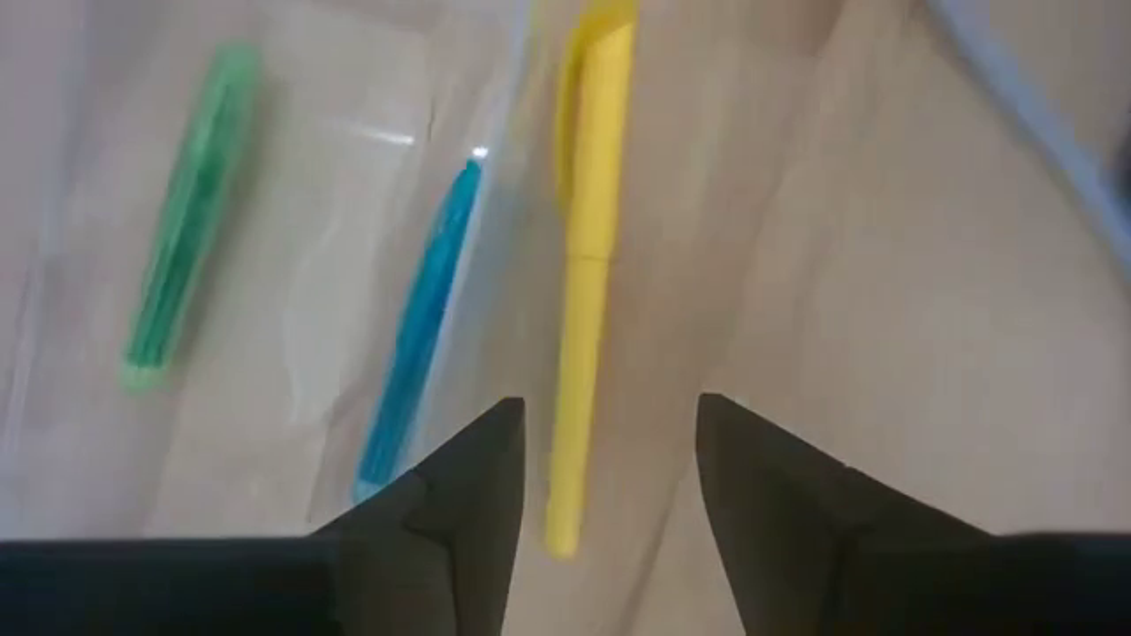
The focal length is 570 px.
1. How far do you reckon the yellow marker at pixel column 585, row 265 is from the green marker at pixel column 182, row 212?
Approximately 10.2 cm.
